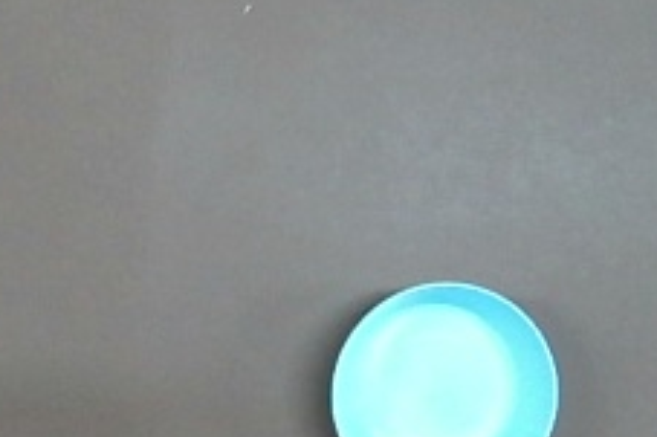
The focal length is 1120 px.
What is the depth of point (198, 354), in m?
0.63
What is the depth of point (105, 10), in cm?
61.2
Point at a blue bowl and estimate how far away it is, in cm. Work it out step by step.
Location: (447, 395)
Endpoints: (328, 395), (560, 395)
Span in pixels = 560 - 328 = 232 px
Real span ≈ 12.5 cm
Distance = focal length × real span / span in pixels = 1120 × 12.5 / 232 = 60.3 cm
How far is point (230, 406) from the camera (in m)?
0.64
